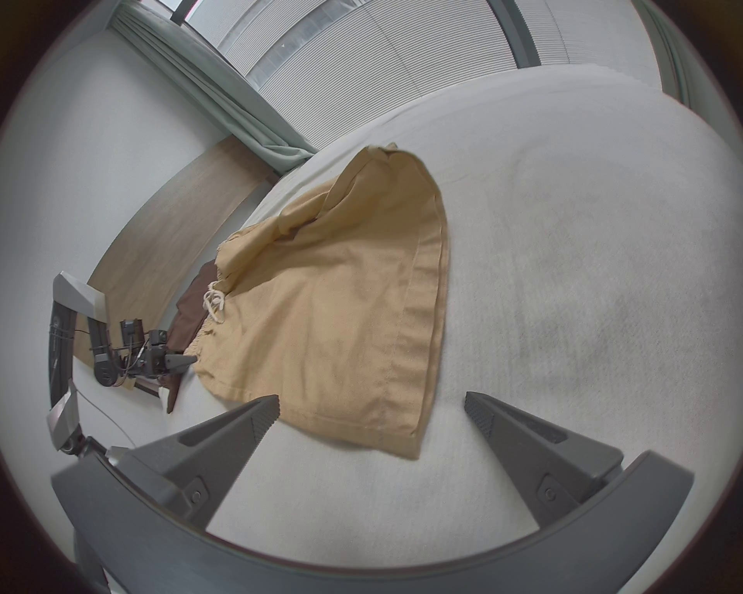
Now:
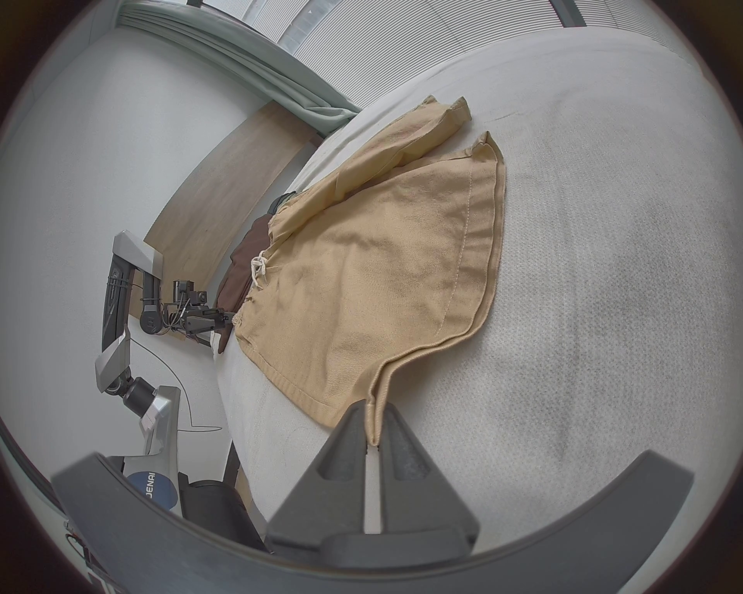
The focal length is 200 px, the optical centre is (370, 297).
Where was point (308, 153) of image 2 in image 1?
[263, 192]
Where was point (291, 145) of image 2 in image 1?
[246, 183]
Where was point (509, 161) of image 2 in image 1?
[459, 238]
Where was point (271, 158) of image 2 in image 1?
[226, 195]
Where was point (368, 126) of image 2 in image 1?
[324, 170]
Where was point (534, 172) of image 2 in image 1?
[489, 257]
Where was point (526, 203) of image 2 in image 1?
[479, 302]
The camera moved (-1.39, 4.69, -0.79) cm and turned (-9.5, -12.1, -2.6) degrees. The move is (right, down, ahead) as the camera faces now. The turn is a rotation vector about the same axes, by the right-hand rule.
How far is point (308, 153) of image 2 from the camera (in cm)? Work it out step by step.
Match in image 1: (263, 192)
Lens distortion: too large to triangulate
Depth ≈ 108.3 cm
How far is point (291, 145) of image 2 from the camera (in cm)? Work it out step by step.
Match in image 1: (246, 183)
Lens distortion: too large to triangulate
Depth ≈ 100.3 cm
